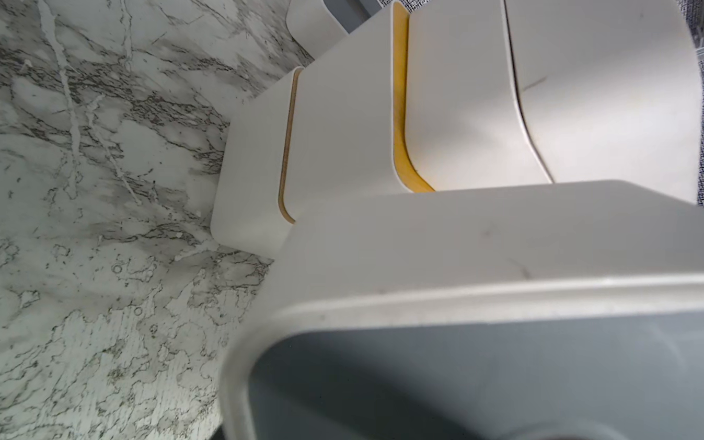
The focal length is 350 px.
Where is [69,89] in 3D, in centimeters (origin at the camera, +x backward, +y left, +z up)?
(-23.3, 19.1, 8.3)

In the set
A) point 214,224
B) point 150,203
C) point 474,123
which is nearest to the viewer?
point 474,123

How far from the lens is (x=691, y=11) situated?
57.4 cm

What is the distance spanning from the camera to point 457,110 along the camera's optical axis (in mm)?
173

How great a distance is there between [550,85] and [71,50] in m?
0.300

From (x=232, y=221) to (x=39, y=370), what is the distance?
0.134 metres

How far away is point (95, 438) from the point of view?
0.716 ft

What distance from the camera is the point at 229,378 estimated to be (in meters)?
0.053

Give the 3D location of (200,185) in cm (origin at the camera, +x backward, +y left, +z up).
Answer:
(-29.5, 12.7, 2.8)

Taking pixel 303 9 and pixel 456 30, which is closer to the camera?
pixel 456 30

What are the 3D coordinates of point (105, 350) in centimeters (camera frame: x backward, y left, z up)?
(-22.8, 15.7, -7.8)

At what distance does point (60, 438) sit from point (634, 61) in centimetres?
33.4

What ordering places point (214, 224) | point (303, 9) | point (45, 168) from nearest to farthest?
point (45, 168) < point (214, 224) < point (303, 9)

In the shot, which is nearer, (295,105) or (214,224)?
(295,105)

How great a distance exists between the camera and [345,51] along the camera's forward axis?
0.772 feet

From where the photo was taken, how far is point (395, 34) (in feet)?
0.688

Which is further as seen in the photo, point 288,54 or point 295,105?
point 288,54

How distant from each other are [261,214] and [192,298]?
9.0 cm

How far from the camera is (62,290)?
0.215 metres

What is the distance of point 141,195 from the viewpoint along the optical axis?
0.258 meters

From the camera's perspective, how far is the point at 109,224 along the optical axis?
240 millimetres

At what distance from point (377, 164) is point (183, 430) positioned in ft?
0.740

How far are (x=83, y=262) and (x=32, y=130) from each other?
3.23 inches
